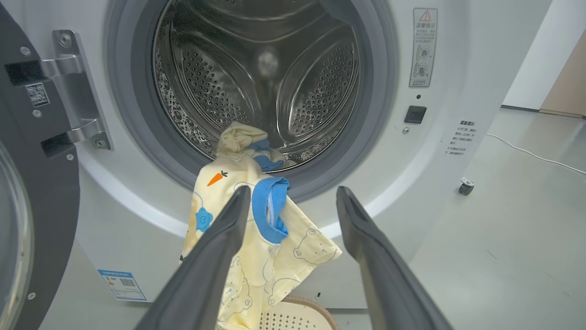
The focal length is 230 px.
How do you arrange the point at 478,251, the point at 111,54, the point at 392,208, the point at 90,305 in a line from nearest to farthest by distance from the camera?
the point at 111,54
the point at 392,208
the point at 90,305
the point at 478,251

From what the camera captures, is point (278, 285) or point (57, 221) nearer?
point (57, 221)

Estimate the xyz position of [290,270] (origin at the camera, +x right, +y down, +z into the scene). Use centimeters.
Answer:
(-0.3, 19.5, 39.3)

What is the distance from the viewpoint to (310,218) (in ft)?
1.23

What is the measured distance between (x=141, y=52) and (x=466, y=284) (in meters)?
0.87

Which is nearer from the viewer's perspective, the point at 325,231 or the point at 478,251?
the point at 325,231

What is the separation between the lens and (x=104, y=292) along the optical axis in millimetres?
497

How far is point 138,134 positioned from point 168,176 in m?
0.07

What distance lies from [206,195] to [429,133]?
1.025 feet

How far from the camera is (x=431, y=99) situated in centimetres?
27.3

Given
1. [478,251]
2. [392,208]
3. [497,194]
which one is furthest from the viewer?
[497,194]

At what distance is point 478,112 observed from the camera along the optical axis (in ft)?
0.87

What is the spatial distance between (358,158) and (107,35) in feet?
1.05

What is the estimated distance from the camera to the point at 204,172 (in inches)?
12.90

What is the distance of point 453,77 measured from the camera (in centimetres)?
25.1

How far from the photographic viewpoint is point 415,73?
0.26 m

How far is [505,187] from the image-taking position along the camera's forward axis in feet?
3.35

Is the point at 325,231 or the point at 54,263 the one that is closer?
the point at 54,263

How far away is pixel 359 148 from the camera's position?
306 millimetres

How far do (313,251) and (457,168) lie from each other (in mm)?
251

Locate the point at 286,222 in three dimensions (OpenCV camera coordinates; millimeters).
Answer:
(-9, 104, 364)

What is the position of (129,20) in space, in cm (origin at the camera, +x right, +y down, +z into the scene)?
(-15.9, -13.5, 21.4)

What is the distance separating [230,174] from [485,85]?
34.1cm
